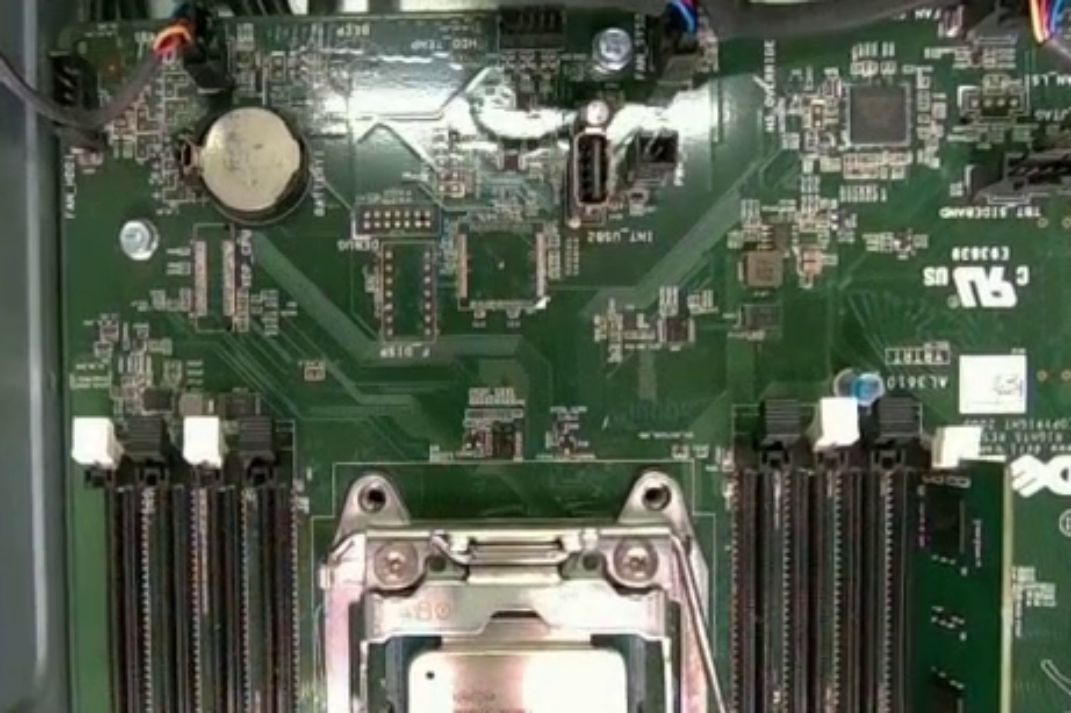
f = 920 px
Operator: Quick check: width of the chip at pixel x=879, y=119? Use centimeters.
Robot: 1.2 centimeters
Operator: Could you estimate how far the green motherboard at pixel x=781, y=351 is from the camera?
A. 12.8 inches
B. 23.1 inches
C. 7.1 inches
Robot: C. 7.1 inches
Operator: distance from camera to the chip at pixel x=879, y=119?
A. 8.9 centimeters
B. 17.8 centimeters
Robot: B. 17.8 centimeters
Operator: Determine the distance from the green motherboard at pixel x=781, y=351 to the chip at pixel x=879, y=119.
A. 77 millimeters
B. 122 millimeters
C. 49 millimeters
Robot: C. 49 millimeters
